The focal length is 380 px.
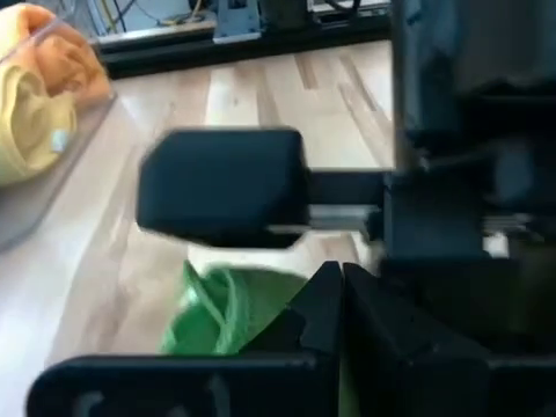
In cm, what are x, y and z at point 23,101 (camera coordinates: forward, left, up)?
(29.0, 18.7, 7.9)

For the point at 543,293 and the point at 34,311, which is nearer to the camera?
the point at 543,293

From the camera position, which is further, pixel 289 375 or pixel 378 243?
pixel 378 243

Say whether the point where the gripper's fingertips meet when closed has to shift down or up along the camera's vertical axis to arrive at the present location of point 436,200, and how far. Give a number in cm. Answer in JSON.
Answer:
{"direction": "up", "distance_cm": 2.2}

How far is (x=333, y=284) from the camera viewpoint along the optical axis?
87 mm

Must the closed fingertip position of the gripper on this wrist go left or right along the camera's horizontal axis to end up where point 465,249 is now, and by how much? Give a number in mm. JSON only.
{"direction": "right", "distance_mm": 27}

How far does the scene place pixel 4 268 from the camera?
8.72 inches

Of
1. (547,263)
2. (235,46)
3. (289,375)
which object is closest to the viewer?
(289,375)

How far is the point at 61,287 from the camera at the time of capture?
204mm

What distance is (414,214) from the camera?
9.5cm

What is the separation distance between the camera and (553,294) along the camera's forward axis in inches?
3.62

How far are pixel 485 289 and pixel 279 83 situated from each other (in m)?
0.31

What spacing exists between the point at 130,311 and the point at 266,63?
0.31 m

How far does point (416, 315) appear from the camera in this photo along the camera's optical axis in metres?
0.07

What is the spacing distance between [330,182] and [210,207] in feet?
0.14

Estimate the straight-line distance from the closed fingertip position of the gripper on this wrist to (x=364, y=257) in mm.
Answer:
86

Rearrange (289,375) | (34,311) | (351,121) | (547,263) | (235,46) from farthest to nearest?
(235,46), (351,121), (34,311), (547,263), (289,375)

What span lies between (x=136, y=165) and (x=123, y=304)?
129 mm

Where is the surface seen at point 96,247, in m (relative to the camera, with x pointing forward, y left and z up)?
(0.225, 0.104, -0.022)

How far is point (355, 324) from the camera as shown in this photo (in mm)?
84

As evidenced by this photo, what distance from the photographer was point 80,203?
0.853ft

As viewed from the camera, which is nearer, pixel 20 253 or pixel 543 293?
pixel 543 293

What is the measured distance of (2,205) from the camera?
265 millimetres

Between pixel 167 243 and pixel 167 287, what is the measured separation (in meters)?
0.03

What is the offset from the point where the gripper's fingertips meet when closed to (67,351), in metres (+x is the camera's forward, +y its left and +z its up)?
(0.065, 0.112, -0.044)

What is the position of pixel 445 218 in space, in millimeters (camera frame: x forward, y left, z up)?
(93, -43, -2)

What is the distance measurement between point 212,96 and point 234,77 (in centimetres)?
4.6
